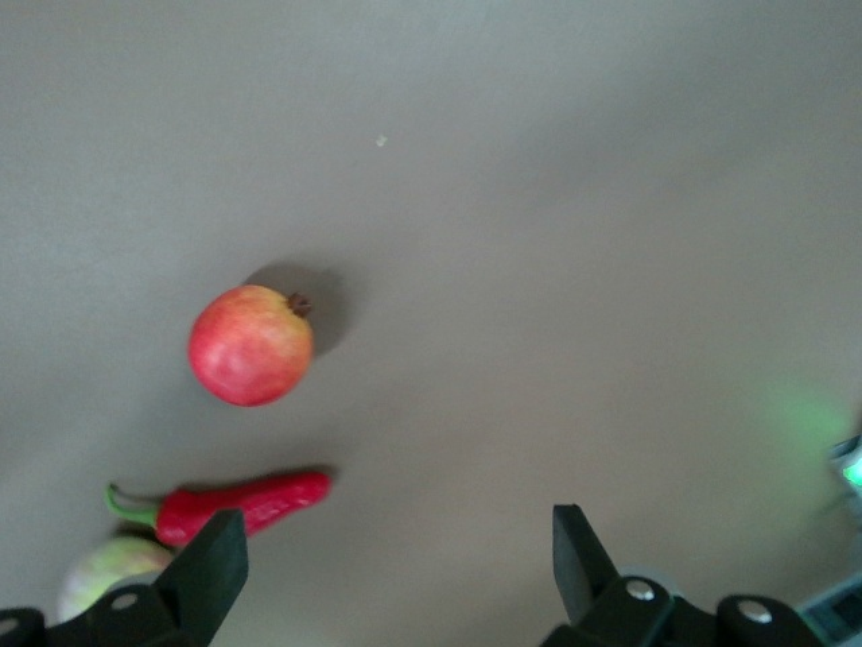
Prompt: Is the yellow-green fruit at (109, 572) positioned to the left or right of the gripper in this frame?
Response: It's left for the yellow-green fruit at (109, 572).

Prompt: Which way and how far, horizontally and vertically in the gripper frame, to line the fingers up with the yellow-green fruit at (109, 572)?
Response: It's 8.6 in to the left and 5.5 in down.

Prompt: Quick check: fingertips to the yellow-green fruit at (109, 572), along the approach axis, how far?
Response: Something like 7.6 in.

